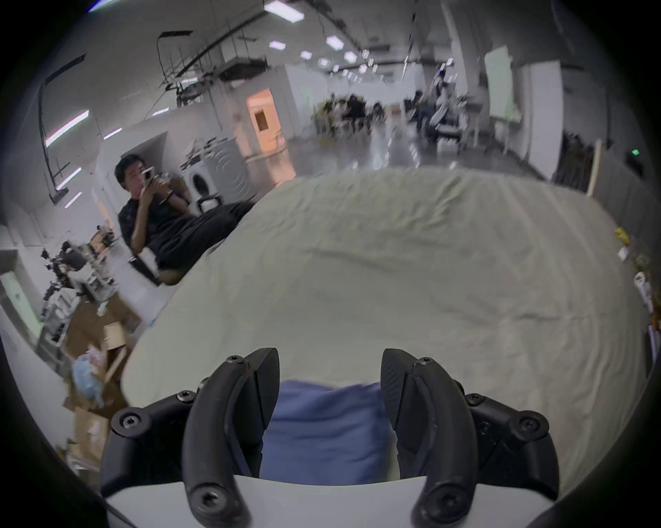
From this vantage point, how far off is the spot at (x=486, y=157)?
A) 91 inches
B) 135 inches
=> A) 91 inches
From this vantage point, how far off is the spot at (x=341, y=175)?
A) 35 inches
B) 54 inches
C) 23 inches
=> A) 35 inches
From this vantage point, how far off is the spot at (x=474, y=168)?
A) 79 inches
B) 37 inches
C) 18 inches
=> A) 79 inches
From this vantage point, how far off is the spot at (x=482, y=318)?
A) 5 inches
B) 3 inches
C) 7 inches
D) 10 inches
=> D) 10 inches
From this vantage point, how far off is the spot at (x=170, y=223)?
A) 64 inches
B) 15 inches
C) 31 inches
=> C) 31 inches
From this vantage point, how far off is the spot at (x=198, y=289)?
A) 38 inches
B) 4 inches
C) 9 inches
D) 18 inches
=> D) 18 inches
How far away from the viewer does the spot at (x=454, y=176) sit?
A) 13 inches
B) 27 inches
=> B) 27 inches
